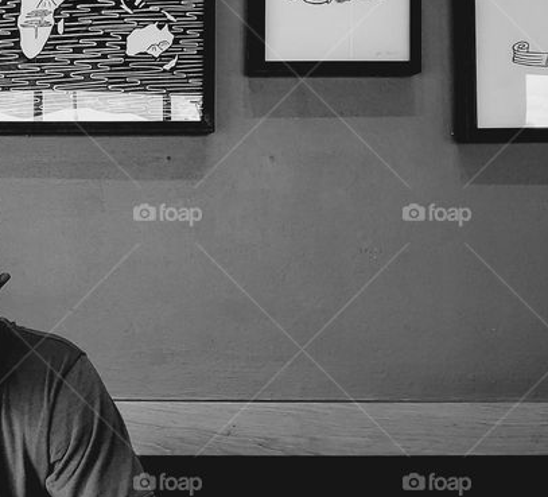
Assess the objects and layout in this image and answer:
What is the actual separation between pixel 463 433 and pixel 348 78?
727 millimetres

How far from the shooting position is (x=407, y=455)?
2202mm

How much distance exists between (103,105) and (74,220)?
0.24m

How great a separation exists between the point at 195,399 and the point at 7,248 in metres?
0.48

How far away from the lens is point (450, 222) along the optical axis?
2.24 metres

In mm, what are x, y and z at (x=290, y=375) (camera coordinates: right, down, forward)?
(28, 248, 2201)

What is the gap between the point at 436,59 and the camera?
2208 millimetres

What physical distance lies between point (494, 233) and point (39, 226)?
915 millimetres

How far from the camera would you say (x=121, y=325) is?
2.15 m

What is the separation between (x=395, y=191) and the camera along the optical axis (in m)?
2.22

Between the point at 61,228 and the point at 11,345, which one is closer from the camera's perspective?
the point at 11,345

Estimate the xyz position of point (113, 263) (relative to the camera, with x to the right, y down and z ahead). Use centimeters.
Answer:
(-32, 3, 214)

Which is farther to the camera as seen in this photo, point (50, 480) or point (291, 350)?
point (291, 350)

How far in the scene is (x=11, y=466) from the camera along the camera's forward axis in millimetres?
1562

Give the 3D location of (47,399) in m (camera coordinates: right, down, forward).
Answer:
(-0.33, 0.22, 1.57)

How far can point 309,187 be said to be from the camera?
7.18ft

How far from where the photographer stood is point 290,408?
7.11 ft

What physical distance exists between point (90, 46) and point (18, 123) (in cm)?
21

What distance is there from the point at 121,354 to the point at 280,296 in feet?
1.10

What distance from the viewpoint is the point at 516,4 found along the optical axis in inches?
86.1

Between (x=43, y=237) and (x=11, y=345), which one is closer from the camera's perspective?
(x=11, y=345)
